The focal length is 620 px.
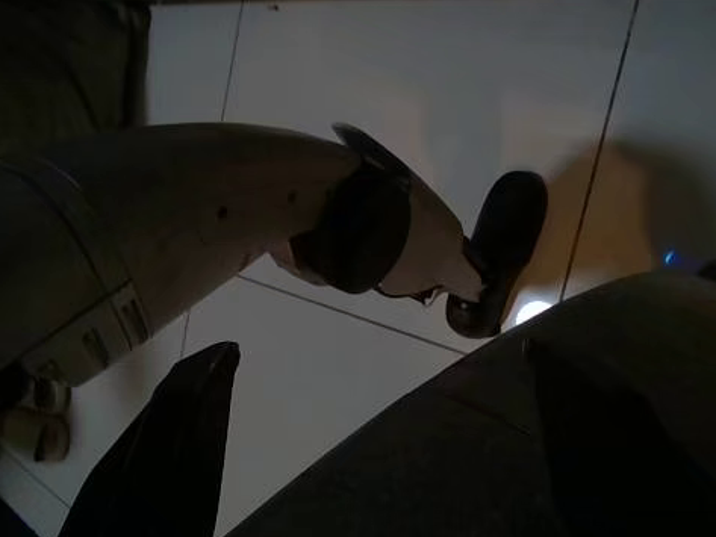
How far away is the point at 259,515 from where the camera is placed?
4.88 inches

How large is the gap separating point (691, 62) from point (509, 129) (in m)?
0.177

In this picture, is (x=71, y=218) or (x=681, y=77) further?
(x=681, y=77)

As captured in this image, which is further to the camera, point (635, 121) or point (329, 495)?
point (635, 121)

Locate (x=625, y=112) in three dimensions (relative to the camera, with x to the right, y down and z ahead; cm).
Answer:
(26.6, -15.6, 60.9)

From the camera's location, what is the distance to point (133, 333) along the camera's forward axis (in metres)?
0.247

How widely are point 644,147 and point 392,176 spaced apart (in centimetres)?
34.5

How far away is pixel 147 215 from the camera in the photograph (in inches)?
9.49

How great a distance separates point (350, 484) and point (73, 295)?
5.62 inches

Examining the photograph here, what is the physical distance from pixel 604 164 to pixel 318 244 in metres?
0.393

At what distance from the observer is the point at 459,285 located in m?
0.569

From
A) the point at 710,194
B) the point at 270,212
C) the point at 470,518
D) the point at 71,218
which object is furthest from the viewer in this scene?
the point at 710,194

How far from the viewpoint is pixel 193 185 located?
0.261 metres

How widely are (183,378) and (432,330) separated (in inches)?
26.05

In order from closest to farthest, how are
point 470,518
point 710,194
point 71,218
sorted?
point 470,518, point 71,218, point 710,194

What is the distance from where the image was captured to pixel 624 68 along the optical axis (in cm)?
60.9

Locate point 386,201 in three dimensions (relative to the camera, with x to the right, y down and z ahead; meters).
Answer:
(0.018, -0.042, 0.370)

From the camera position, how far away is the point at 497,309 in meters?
0.661

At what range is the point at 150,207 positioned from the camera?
9.56 inches

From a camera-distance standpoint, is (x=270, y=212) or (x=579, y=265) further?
(x=579, y=265)

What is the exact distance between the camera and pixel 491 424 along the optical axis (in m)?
0.133

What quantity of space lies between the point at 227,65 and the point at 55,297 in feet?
2.484

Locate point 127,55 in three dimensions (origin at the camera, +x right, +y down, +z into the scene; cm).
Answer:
(-40.2, -37.5, 104.2)
